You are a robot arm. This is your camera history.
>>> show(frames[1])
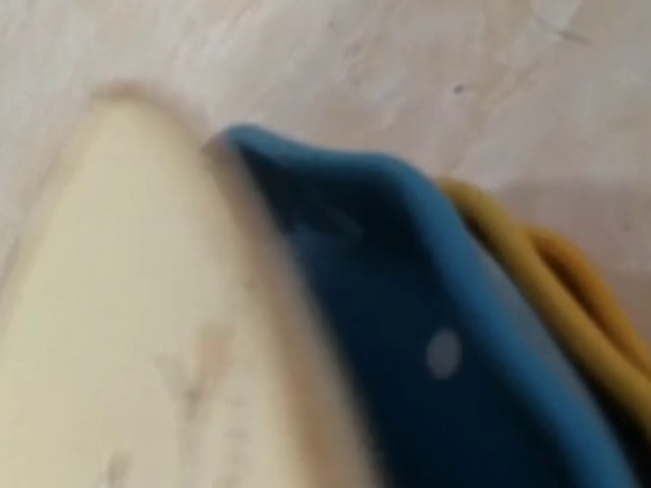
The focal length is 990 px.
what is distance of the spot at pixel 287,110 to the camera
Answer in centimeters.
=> 25.7 cm
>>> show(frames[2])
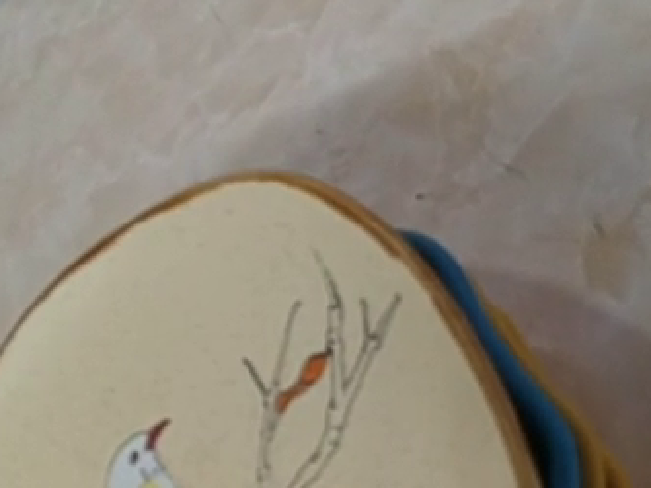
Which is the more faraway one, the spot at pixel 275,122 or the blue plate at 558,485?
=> the spot at pixel 275,122
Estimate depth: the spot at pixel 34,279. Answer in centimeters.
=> 37.2 cm
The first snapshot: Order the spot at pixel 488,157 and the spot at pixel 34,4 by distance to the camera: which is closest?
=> the spot at pixel 488,157
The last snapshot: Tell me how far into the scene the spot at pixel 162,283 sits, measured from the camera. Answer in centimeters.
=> 24.1 cm
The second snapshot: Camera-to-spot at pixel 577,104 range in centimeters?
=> 27.0 cm
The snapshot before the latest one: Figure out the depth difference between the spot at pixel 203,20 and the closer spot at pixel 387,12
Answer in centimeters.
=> 5.2 cm
